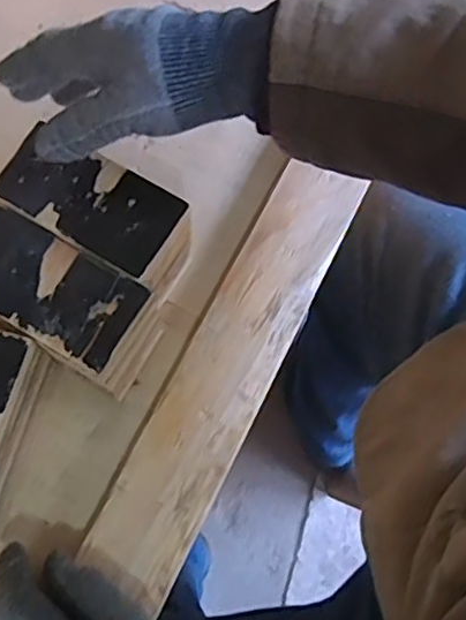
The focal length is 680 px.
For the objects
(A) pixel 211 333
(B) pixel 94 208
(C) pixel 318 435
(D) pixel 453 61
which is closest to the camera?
(D) pixel 453 61

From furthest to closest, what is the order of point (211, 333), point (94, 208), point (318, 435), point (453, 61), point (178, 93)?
point (318, 435) → point (211, 333) → point (94, 208) → point (178, 93) → point (453, 61)

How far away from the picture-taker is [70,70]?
393 mm

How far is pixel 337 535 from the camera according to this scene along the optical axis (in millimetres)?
1031

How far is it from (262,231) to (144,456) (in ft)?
0.594

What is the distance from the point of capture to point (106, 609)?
395 millimetres

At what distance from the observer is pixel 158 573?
0.431 meters

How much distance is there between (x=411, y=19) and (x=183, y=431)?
0.926ft

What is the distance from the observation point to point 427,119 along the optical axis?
339 millimetres

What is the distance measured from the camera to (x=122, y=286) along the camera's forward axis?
0.405m

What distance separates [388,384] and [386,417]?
0.104 feet

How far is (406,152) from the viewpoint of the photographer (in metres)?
0.360

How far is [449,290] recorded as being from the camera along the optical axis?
59.2cm

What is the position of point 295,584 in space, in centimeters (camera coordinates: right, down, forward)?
(8.6, 38.6, 99.9)

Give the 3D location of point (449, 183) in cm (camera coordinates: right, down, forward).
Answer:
(11.3, -6.8, 36.6)

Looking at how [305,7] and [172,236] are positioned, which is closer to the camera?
[305,7]

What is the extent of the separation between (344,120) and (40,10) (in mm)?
328

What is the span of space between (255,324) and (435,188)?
0.163 m

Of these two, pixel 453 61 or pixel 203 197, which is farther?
pixel 203 197

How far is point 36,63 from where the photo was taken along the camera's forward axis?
1.302 feet

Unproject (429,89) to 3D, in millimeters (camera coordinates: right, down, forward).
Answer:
(95, -108, 333)

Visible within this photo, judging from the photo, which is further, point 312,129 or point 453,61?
point 312,129

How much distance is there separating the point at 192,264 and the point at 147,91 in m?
0.175
